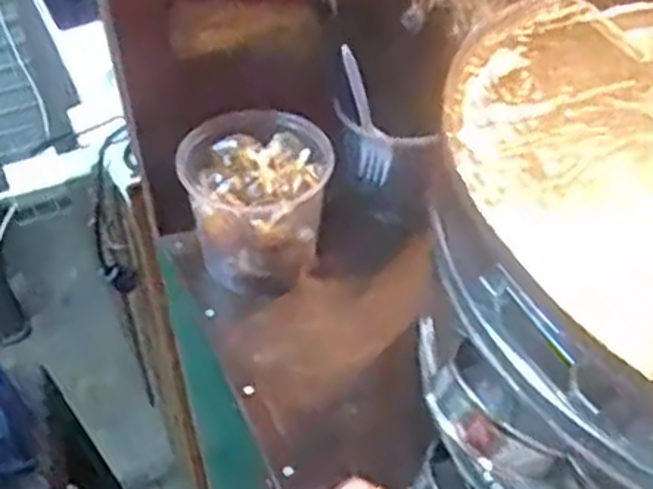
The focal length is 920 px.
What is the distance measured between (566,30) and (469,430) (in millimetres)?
271

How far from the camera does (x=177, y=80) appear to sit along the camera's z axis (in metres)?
0.716

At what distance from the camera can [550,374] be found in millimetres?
418

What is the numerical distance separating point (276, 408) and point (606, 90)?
32.5 centimetres

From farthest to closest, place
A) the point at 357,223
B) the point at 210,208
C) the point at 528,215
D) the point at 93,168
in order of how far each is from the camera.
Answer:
the point at 93,168, the point at 357,223, the point at 210,208, the point at 528,215

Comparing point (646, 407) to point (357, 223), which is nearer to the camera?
point (646, 407)

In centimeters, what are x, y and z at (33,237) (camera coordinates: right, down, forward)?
(-66.3, -1.5, 203.5)

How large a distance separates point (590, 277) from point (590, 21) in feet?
0.787

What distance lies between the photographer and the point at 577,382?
1.325ft

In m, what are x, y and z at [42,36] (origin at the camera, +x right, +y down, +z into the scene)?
(-0.602, -0.442, 1.908)

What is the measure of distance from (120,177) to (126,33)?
0.334 metres

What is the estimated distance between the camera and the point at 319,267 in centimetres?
76.7

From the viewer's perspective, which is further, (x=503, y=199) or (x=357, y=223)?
(x=357, y=223)

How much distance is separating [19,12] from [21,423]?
99.8 centimetres

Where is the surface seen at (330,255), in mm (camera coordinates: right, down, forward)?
(3, 9, 765)

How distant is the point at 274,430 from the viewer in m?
0.678

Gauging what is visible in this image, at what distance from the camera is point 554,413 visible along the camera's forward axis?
0.417 metres

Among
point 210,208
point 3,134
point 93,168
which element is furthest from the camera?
point 3,134

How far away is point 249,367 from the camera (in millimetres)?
704

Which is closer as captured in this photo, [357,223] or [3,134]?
[357,223]

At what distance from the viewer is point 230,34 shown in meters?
0.702

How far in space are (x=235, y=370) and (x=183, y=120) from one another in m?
0.209

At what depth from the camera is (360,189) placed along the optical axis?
0.745 meters
